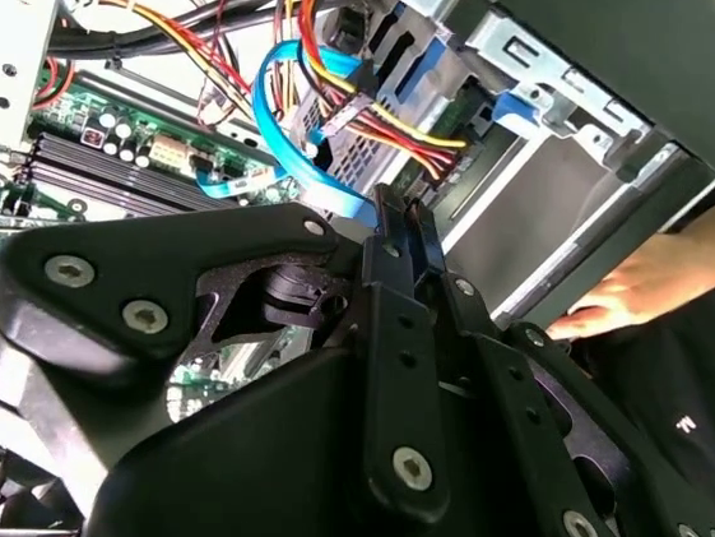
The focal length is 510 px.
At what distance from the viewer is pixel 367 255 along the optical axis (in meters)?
0.117

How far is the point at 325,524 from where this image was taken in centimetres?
6.2

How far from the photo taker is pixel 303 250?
0.347ft

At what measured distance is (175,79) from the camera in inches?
11.38

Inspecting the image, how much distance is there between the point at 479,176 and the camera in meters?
0.195

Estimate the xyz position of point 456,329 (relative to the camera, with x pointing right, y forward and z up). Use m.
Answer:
(0.022, 0.110, -0.013)

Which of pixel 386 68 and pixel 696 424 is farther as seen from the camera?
pixel 696 424

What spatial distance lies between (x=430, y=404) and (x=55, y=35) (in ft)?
0.722

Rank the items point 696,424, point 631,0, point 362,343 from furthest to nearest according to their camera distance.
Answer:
1. point 696,424
2. point 631,0
3. point 362,343

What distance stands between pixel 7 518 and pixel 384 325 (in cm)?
34.8

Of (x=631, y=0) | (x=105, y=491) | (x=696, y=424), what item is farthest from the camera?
(x=696, y=424)

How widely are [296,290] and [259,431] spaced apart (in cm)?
4.6

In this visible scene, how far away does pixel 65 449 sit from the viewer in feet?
0.223

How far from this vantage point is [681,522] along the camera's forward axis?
0.272 feet

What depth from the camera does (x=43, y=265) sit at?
2.74 inches

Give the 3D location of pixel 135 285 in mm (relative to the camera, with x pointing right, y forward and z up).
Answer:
(-33, 75, -2)

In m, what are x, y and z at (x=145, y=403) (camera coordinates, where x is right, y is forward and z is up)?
(-0.030, 0.073, -0.019)

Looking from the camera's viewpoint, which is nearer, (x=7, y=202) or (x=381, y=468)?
(x=381, y=468)

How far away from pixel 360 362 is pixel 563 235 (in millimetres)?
164

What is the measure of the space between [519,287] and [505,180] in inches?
2.13

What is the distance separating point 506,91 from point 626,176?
6.0 cm

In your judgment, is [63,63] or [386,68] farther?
[63,63]

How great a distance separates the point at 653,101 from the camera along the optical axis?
0.536 ft
